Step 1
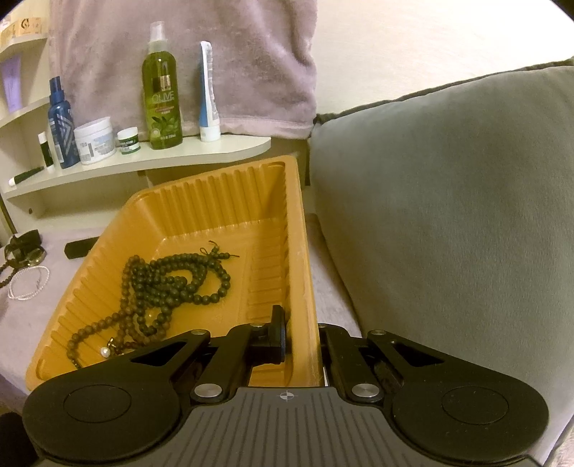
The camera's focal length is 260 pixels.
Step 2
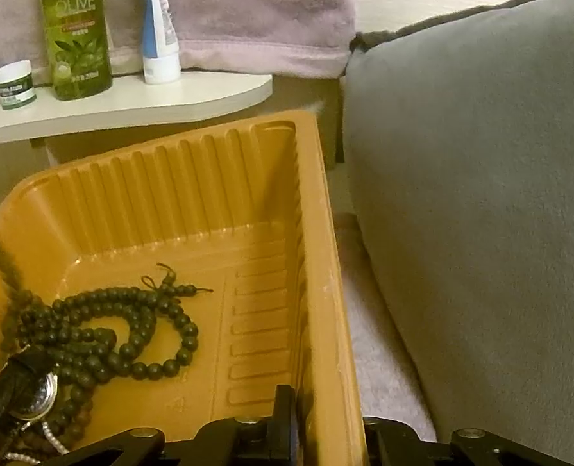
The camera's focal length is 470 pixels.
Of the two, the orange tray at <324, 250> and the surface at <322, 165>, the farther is the surface at <322, 165>.
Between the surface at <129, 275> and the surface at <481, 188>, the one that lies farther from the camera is the surface at <129, 275>.
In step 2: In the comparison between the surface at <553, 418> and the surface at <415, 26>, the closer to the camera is the surface at <553, 418>.
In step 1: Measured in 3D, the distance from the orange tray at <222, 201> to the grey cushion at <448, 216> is 0.240 meters.
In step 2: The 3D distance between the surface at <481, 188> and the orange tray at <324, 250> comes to 0.077 meters.
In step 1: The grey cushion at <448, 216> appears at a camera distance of 0.150 meters.
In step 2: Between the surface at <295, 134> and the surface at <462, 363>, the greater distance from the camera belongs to the surface at <295, 134>.
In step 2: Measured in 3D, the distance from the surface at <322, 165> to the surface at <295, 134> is 0.046 meters.
